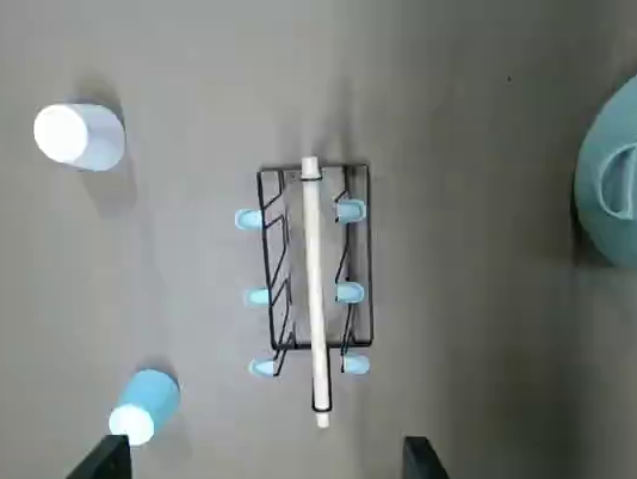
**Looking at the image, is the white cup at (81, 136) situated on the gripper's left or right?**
left

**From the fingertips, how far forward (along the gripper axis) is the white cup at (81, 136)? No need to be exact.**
13 inches

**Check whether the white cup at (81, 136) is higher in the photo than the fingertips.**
yes

